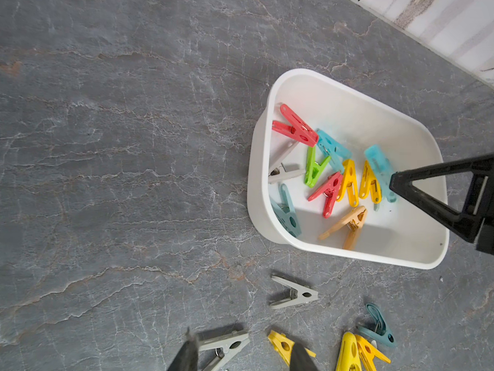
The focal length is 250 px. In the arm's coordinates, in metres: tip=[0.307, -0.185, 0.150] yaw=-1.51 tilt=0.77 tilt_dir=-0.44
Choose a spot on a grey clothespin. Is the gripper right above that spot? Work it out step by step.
Grey clothespin: pixel (226, 346)
Where the gripper would land: (176, 302)
Error right in the picture ≈ 0.044 m
Error up in the picture ≈ -0.037 m
Picture right, in the arm's axes = (cos(yaw), sin(yaw)) = (cos(-1.51), sin(-1.51)) = (0.061, -0.998)
Picture up, in the arm's axes = (-sin(yaw), cos(yaw)) = (0.998, 0.061)
Move = error right * picture right + error up * picture up = 0.044 * (0.061, -0.998) + (-0.037) * (0.998, 0.061) = (-0.034, -0.046) m
Target = tip + move = (0.307, -0.185) + (-0.034, -0.046) = (0.273, -0.231) m
Distance to move = sqrt((-0.034)^2 + (-0.046)^2) = 0.057 m
Lined up (within 0.02 m)? 0.057 >= 0.02, so no
